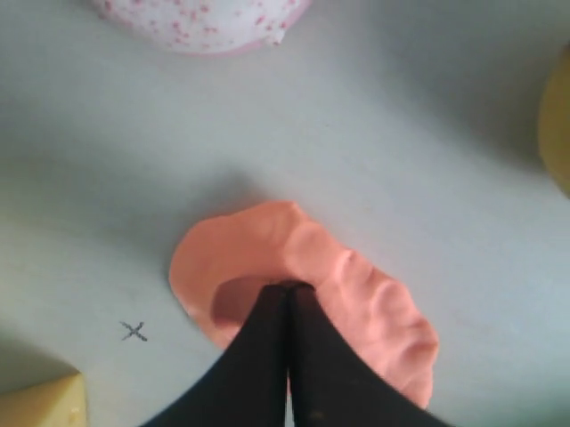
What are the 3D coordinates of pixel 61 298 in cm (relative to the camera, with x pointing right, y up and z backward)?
(-7.5, -3.5, -14.9)

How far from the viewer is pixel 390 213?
0.139 metres

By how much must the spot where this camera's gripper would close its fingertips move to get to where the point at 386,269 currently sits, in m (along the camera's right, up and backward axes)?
(0.032, 0.010, -0.023)

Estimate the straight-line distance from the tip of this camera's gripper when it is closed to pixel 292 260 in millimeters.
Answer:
16

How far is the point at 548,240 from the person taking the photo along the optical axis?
139 millimetres

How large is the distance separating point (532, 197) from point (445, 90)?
0.043 metres

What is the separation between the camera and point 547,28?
0.128 m

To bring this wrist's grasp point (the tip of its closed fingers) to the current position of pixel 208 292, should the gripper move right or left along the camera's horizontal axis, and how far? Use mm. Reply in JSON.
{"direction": "left", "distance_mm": 24}

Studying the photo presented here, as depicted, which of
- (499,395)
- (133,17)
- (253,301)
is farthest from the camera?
(499,395)

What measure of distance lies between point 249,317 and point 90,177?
77 mm

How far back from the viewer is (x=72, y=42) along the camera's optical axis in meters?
0.134

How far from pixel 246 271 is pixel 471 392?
89 mm

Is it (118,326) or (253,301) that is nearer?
(253,301)

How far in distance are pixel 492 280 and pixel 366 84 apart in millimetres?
75

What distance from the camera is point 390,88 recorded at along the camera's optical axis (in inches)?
5.23

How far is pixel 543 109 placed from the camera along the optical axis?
0.109 m

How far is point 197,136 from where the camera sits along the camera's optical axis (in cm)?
13.8

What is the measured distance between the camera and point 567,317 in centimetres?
14.3

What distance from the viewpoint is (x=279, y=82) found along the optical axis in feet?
0.439

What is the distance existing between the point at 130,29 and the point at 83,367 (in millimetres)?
115

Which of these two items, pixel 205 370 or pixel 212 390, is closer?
pixel 212 390

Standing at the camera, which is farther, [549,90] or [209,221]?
[209,221]

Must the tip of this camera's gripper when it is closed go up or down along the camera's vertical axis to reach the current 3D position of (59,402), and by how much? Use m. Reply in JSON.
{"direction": "down", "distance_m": 0.031}

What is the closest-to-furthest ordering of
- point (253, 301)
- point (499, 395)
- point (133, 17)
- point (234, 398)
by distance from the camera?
point (234, 398)
point (133, 17)
point (253, 301)
point (499, 395)

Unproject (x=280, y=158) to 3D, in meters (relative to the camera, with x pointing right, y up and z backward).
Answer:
(-0.001, 0.012, -0.138)

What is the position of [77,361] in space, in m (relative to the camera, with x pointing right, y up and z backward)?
(-0.071, -0.057, -0.153)
